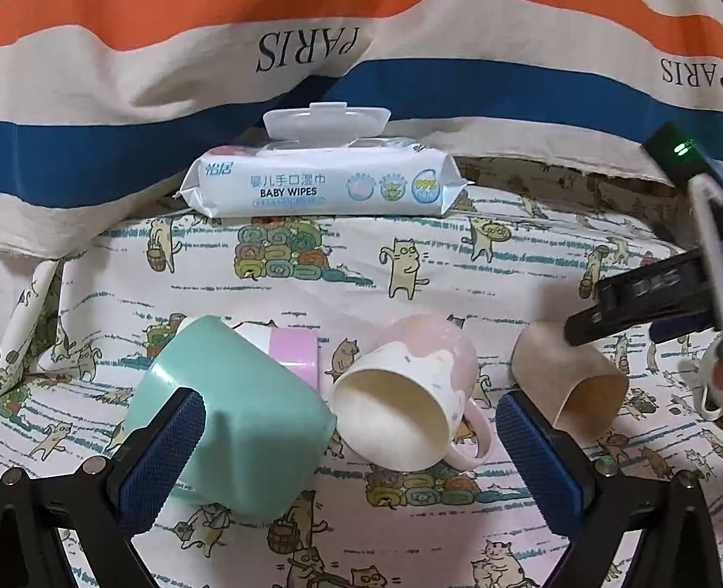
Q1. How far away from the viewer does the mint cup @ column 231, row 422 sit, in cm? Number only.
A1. 13.7

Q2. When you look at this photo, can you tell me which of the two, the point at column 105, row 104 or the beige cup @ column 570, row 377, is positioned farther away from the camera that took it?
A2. beige cup @ column 570, row 377

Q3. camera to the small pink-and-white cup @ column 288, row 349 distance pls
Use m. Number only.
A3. 0.243

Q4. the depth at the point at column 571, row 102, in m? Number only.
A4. 0.275

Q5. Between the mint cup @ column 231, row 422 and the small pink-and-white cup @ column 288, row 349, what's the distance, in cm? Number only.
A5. 10.7

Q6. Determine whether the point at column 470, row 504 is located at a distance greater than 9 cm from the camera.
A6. Yes

